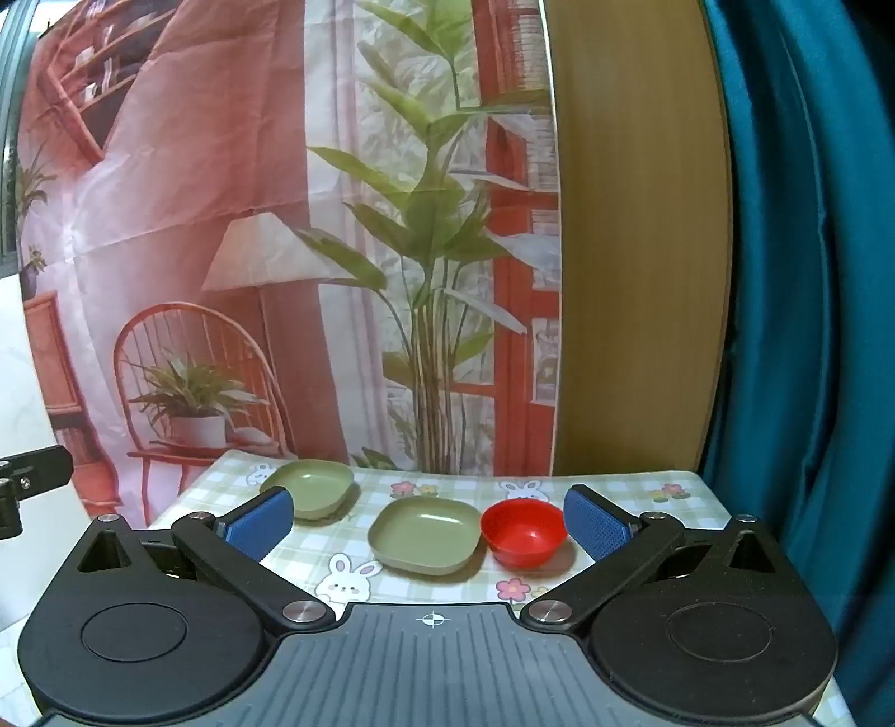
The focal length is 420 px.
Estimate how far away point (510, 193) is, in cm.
57.1
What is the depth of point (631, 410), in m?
0.689
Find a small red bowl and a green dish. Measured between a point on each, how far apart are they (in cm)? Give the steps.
Small red bowl: at (523, 531), depth: about 54.6 cm
Green dish: at (430, 536), depth: about 55.9 cm
Offset across the image: about 12.9 cm
Depth offset = 55.9 - 54.6 = 1.3 cm
Total distance = sqrt(offset across the image^2 + depth offset^2) = sqrt(12.9^2 + 1.3^2) = 13.0 cm
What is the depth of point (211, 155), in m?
0.559
